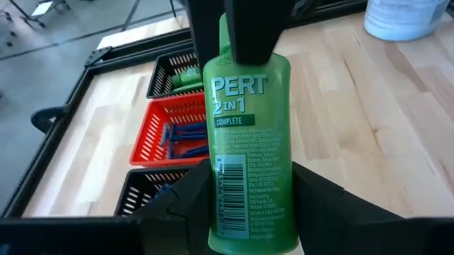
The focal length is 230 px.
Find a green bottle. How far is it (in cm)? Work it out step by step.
Location: (252, 229)
Opposite edges: (208, 135), (289, 132)
Span in the image = √((289 − 208)² + (135 − 132)²) = 81 px
Real span ≈ 3.1 cm
Depth = focal length × real span ÷ span in the image = 230 × 3.1 ÷ 81 = 8.8 cm
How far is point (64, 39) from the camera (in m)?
2.90
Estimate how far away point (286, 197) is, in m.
0.09
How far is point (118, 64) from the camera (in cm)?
53.8
